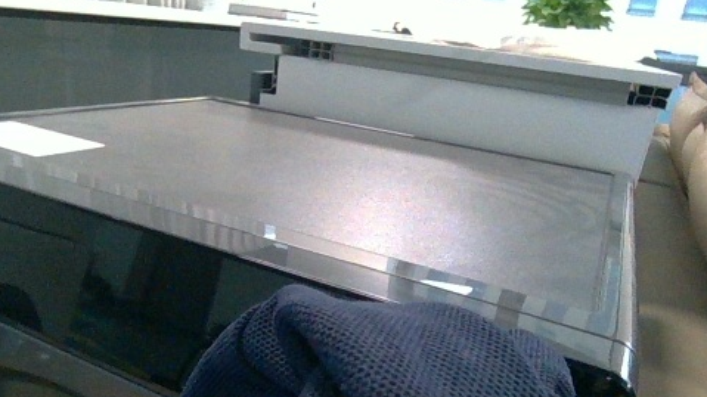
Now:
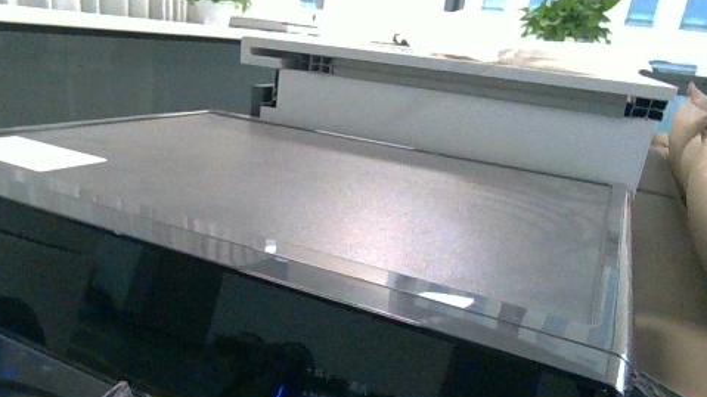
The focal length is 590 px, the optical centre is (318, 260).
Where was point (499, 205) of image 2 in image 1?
[501, 193]
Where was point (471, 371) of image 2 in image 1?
hidden
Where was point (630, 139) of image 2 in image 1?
[633, 128]
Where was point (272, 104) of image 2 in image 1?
[271, 90]
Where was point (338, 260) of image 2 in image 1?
[338, 246]
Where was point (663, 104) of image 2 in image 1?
[667, 92]
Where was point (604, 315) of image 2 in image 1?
[607, 302]
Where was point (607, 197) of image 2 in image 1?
[609, 185]
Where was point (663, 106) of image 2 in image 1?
[666, 95]
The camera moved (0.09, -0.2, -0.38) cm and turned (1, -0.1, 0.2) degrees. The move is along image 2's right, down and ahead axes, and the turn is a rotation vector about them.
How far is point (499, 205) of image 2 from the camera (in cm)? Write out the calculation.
Same point in image 1: (501, 193)
Lens distortion: small
With the camera's turn undone = (501, 193) rotated by (-1, 0.1, -0.2) degrees = (502, 203)
Shift in x = 502 - 499 = 3 px, too small to triangulate
Estimated depth ≈ 54.7 cm
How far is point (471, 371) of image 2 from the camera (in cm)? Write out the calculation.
Same point in image 1: hidden, so can't triangulate
Estimated depth ≈ 26.7 cm
